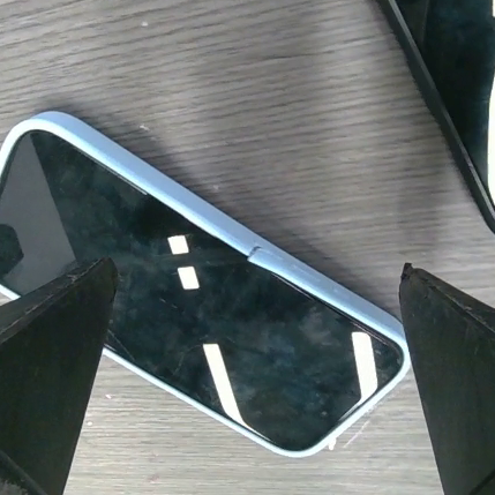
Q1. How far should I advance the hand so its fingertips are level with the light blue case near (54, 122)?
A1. 37 millimetres

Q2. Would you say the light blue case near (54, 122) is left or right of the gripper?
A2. left

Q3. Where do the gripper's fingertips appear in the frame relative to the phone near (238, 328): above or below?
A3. above

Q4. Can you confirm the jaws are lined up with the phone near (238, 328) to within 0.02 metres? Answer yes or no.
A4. no

